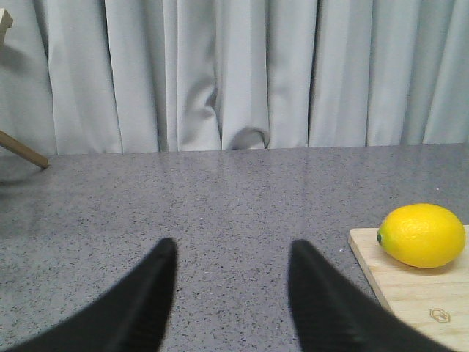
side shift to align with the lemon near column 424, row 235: 0.19 m right
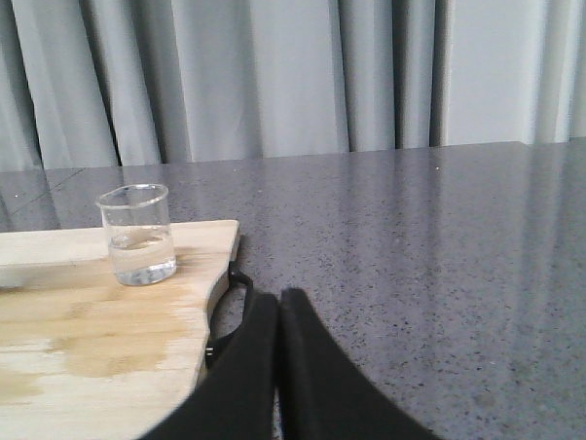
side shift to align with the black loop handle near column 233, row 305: 0.03 m left
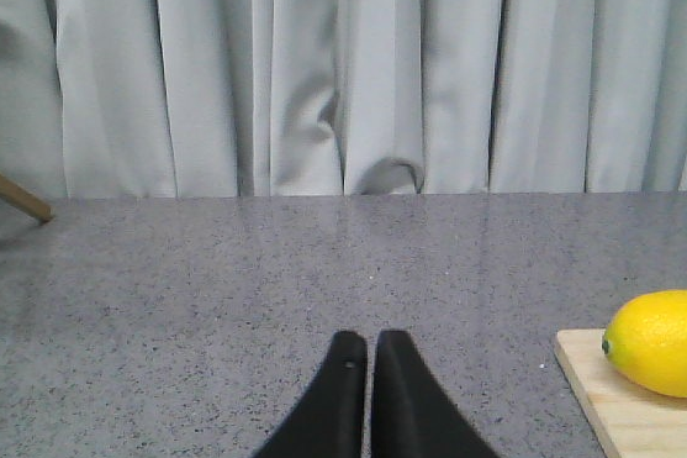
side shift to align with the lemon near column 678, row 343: 0.19 m right
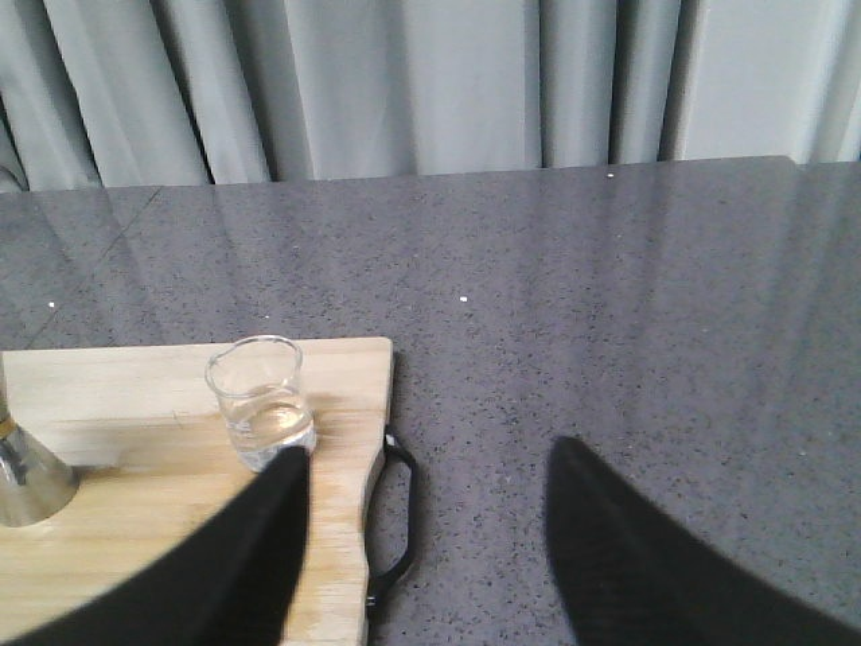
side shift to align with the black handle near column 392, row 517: 0.02 m left
